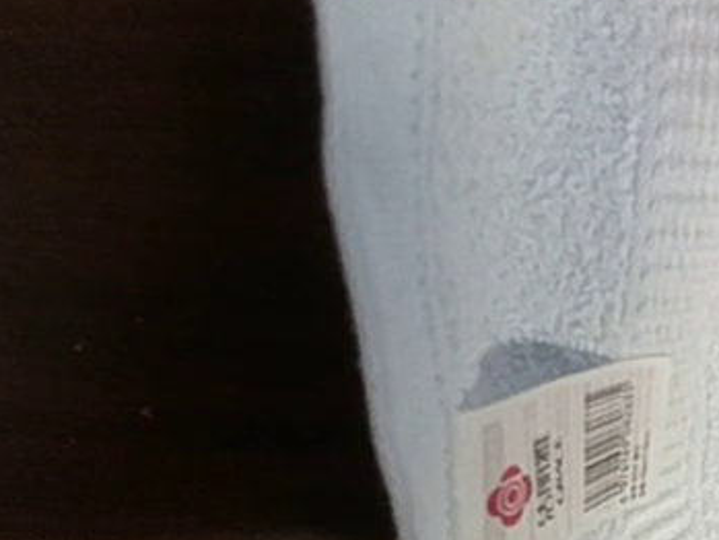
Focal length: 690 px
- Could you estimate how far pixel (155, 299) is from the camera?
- 113 mm
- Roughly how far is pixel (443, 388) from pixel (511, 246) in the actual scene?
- 25 mm
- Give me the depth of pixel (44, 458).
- 116 mm
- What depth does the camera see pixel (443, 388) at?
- 110 mm
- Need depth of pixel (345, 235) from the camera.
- 106 mm
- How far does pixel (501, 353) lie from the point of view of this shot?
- 112 mm
